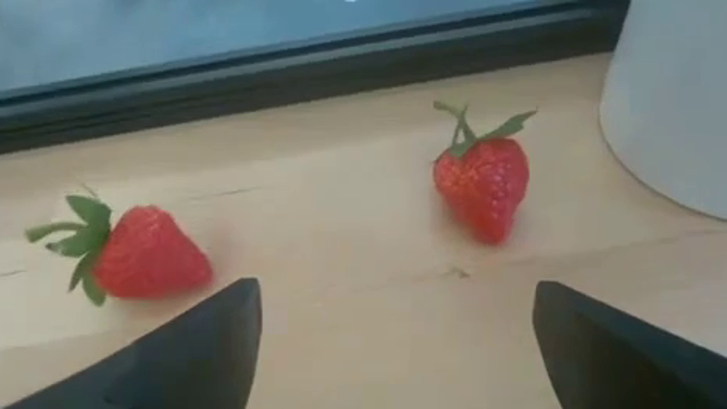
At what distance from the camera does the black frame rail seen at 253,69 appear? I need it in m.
About 0.225 m
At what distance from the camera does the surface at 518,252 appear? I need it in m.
About 0.174 m
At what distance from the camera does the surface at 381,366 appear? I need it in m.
About 0.155 m
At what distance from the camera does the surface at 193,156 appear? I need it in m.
About 0.220 m
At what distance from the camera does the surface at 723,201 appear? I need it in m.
About 0.166 m
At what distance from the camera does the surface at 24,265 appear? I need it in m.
About 0.194 m
